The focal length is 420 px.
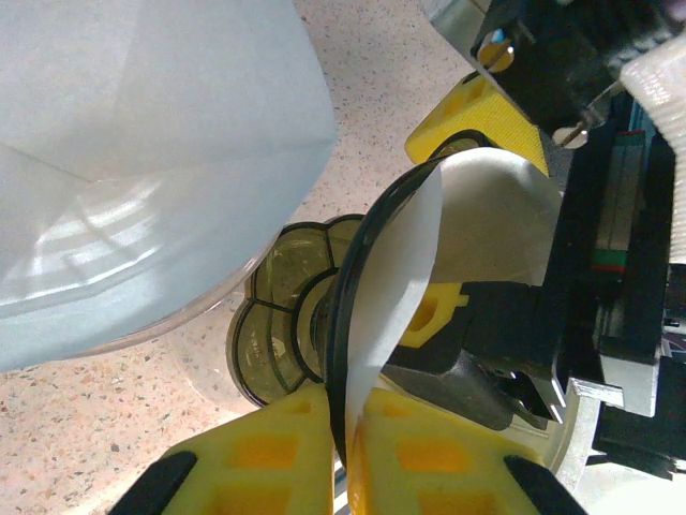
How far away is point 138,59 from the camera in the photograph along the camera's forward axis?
0.116 meters

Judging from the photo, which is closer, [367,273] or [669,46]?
[669,46]

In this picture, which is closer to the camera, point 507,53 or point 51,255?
point 507,53

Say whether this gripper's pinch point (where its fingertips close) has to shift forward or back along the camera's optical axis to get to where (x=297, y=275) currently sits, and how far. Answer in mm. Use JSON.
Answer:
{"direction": "forward", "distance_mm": 70}

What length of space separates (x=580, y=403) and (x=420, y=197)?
0.314ft

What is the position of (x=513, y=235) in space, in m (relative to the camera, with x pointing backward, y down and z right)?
(-0.125, -0.006, 0.051)

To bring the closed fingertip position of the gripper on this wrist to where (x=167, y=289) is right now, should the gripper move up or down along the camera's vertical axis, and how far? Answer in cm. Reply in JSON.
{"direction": "up", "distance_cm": 2.8}

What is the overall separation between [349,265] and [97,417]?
0.206 meters

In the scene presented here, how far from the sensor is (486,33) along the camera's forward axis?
0.210 feet

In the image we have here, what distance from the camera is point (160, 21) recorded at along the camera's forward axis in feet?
0.354

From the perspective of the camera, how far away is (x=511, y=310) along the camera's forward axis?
0.095 metres

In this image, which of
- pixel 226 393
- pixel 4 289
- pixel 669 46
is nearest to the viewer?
pixel 669 46

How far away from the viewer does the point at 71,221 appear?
11.8 cm

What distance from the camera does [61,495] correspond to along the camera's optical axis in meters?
0.210

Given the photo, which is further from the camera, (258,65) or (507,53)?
(258,65)

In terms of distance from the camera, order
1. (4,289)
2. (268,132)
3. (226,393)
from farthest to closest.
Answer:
1. (226,393)
2. (268,132)
3. (4,289)

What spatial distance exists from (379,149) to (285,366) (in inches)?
8.97

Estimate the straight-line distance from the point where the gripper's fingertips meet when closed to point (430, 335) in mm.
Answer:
30

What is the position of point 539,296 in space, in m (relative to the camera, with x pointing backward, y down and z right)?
(-0.093, 0.009, 0.044)

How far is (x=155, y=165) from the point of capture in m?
0.132

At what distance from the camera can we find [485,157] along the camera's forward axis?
0.321ft

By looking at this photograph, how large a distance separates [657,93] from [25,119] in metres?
0.146

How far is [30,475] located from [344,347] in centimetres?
21.5

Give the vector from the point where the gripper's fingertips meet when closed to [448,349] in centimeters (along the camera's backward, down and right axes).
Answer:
(-0.8, -1.2, 2.4)

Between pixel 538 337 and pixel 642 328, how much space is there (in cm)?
1.9

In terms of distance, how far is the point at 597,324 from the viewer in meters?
0.089

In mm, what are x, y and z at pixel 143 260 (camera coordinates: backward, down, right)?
(-93, 1, -45)
